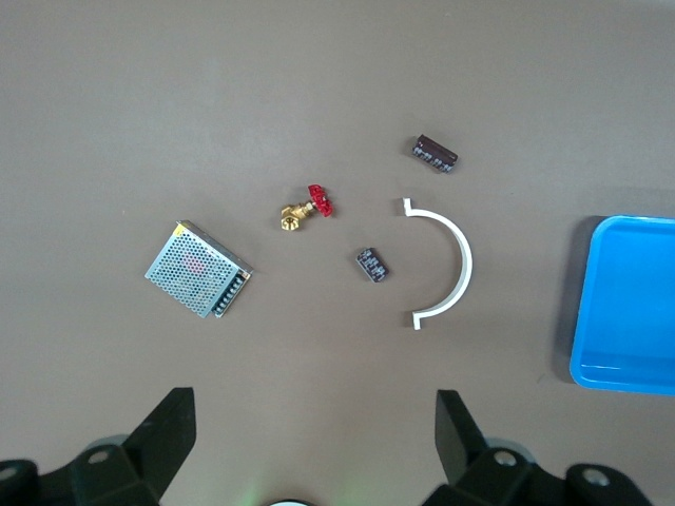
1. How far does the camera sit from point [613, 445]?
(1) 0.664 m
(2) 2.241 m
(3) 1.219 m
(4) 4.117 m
(1) 0.664 m
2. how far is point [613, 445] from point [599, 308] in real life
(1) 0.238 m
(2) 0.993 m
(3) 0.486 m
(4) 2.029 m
(1) 0.238 m
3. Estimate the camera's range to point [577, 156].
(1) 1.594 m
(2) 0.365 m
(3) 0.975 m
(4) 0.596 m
(4) 0.596 m
